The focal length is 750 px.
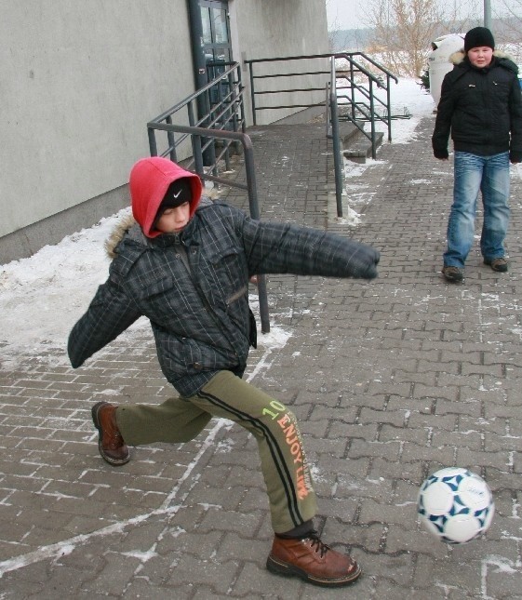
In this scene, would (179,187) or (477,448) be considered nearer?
(179,187)

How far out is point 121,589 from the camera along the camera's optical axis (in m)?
2.81

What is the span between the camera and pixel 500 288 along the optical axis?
19.0ft

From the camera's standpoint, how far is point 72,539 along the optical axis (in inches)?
123

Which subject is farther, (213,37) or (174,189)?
(213,37)

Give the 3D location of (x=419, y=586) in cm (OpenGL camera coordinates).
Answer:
(58, -104, -271)

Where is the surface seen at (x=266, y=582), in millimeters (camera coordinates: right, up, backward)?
(21, -1060, -2797)

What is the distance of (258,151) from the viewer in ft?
36.6

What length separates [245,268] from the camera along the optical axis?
295 centimetres

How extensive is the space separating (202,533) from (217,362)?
0.77m

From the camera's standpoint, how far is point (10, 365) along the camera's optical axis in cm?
502

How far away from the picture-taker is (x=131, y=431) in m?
3.46

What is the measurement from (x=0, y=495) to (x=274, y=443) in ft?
5.10

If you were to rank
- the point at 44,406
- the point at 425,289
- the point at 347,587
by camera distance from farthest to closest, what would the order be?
the point at 425,289 → the point at 44,406 → the point at 347,587

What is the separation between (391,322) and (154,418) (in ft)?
7.98

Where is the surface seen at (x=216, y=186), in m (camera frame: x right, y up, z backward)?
(-0.54, 1.38, -9.05)

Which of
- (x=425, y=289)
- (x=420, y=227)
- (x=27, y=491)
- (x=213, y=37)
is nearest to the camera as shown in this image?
(x=27, y=491)

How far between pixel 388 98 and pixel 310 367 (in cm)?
1050

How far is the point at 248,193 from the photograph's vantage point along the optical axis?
16.3ft

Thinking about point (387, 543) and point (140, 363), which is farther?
point (140, 363)

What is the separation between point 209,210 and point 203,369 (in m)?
0.62

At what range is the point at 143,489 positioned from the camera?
3.46 m

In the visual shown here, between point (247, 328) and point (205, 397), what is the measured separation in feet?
1.11
